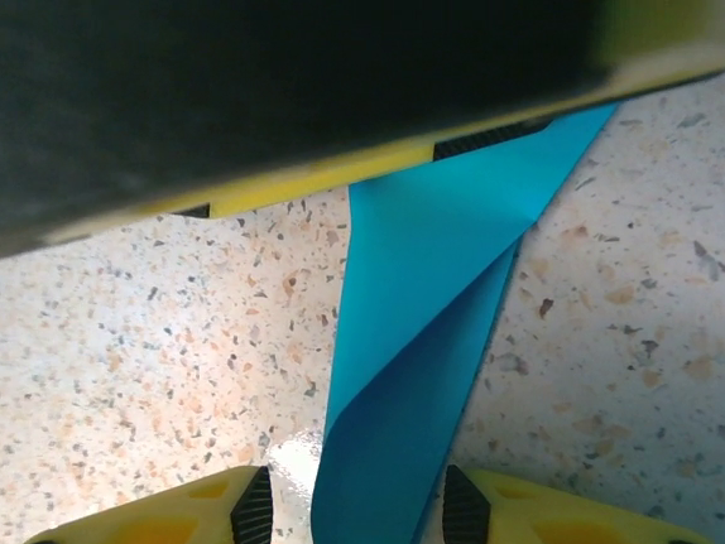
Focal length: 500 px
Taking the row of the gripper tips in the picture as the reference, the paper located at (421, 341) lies above it.
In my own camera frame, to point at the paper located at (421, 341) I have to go up.
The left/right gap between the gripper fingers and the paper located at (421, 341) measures 0.012 m right.
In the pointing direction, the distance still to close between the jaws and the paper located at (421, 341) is 0.018 m.
